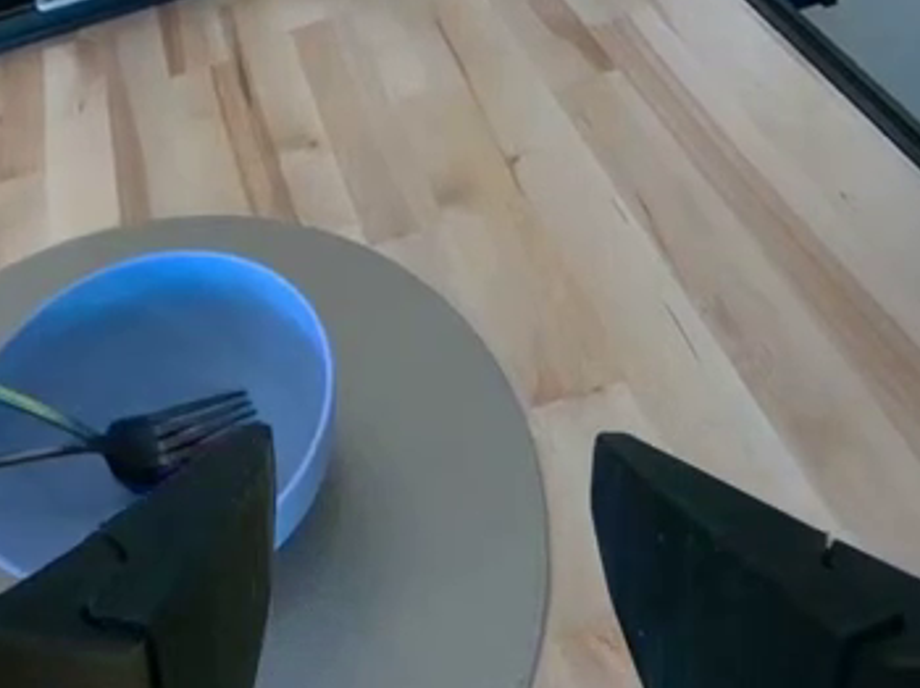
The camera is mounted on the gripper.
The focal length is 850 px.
Quick sanity check: is the dark fork at (143,452) closer than 0.4 m to the end effector tips?
=> Yes.
Which way is the bowl at (148,387) from the gripper, left or right?
=> Left.
Estimate how far from the lens the bowl at (148,387) is. Roughly is fine.
=> ~0.39 m.
